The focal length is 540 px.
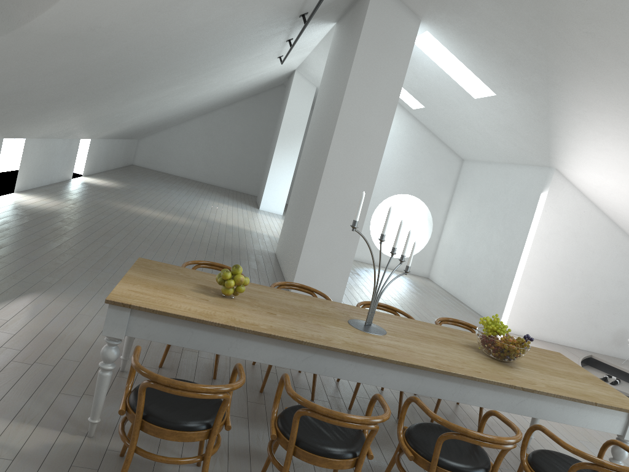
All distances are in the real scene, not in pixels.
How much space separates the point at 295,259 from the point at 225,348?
4.53 m

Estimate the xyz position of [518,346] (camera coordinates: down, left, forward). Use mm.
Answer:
(820, -1313, 3510)

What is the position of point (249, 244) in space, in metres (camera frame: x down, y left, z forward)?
(0.45, 1.19, 9.94)

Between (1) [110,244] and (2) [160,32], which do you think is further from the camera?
(1) [110,244]

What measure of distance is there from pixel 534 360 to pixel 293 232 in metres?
4.77

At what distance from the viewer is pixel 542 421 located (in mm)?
5049

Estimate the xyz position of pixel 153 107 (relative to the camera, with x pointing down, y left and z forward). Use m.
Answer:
(-2.33, 3.37, 11.37)

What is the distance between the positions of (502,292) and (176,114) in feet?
33.0

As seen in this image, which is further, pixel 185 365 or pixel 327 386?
pixel 327 386

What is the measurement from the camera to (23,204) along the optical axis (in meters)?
8.18

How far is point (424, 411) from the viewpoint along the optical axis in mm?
2747

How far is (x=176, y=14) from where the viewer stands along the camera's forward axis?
4.89 meters

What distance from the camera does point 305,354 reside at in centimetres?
304

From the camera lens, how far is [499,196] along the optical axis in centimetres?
962

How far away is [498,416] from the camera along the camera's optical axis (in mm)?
2963

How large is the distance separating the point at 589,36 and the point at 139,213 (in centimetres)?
784

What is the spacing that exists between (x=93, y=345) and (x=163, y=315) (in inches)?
60.2

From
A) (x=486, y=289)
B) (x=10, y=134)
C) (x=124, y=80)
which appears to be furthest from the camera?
(x=486, y=289)

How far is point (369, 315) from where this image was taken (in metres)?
3.57

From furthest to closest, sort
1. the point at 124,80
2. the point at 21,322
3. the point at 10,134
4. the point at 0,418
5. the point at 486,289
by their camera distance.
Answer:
the point at 486,289, the point at 10,134, the point at 124,80, the point at 21,322, the point at 0,418

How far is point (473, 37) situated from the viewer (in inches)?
250

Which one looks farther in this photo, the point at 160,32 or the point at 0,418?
the point at 160,32

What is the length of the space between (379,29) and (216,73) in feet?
13.1
